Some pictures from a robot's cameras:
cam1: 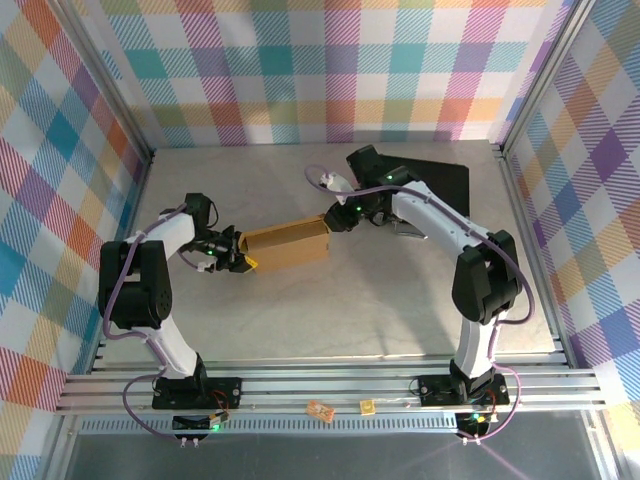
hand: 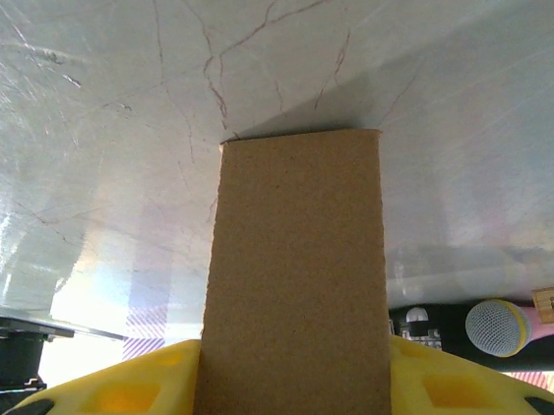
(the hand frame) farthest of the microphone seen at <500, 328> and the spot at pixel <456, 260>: The microphone seen at <500, 328>
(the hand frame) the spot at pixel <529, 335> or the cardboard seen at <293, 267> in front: The cardboard seen at <293, 267>
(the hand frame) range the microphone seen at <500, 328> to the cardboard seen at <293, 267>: 33.8 cm
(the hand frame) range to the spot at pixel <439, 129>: 10.0 cm
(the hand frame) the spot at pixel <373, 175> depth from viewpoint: 8.7 cm
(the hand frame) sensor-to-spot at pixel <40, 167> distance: 11.6 cm
